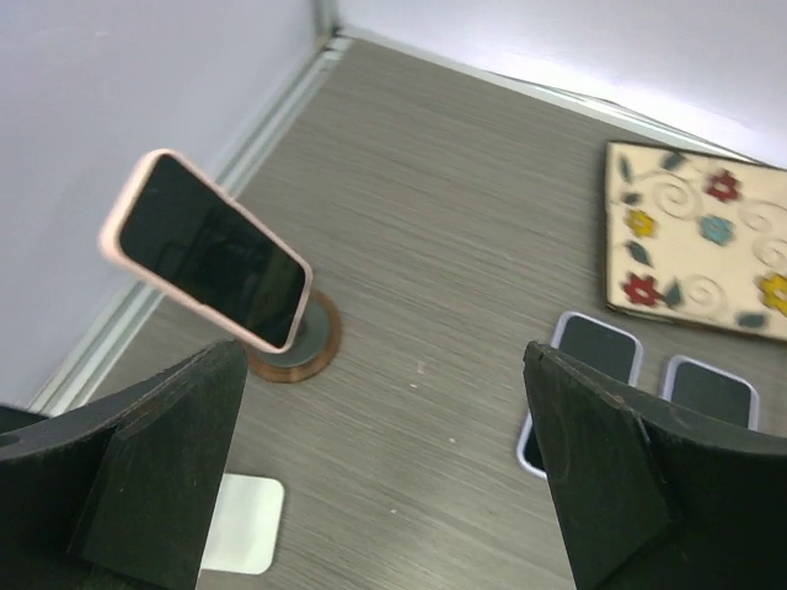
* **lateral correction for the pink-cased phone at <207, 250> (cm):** left: 11
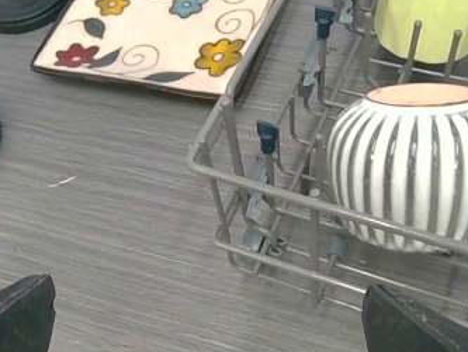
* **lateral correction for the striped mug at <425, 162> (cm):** right: 10
